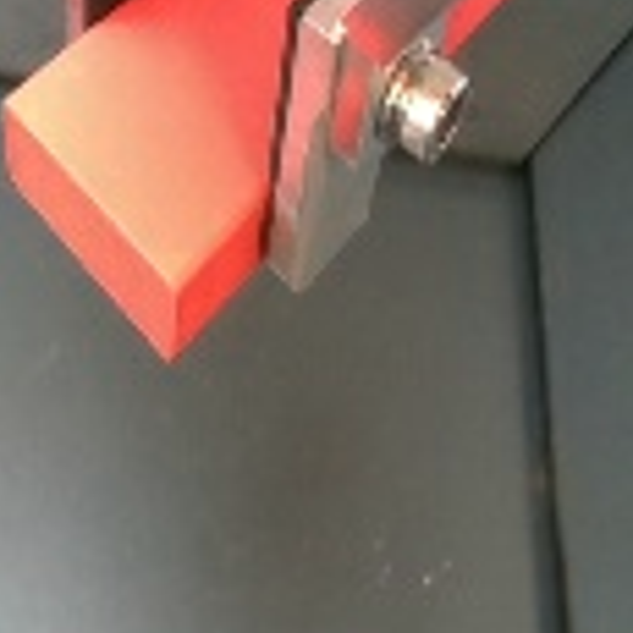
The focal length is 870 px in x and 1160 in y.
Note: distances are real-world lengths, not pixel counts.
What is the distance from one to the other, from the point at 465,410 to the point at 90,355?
133mm

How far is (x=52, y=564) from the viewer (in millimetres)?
266

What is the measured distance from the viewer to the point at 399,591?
0.285 meters

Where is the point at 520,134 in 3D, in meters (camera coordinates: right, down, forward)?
(0.077, -0.053, 0.354)

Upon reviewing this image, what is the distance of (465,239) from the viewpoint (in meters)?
0.348

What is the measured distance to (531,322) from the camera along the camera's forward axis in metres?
0.338

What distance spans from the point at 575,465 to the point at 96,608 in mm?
158

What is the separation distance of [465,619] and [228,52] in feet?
0.607

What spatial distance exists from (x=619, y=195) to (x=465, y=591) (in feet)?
0.396

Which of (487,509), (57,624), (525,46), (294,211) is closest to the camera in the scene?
(294,211)

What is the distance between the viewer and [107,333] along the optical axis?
30.3cm

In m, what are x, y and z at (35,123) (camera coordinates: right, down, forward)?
(-0.044, -0.023, 0.131)

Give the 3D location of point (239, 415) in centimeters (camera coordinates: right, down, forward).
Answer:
(-2.7, 2.6, 30.0)

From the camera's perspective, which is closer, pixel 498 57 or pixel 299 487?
pixel 299 487

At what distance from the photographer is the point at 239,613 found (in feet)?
0.893

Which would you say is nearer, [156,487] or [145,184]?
[145,184]

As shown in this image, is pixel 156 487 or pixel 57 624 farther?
pixel 156 487

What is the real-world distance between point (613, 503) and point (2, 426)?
0.647ft

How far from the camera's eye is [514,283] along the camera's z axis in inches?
13.51

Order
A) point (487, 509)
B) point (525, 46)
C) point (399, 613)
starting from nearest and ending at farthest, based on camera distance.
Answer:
point (399, 613) → point (487, 509) → point (525, 46)

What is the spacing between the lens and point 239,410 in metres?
0.301

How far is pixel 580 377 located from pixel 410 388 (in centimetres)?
5.6

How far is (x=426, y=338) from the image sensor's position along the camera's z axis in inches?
12.84
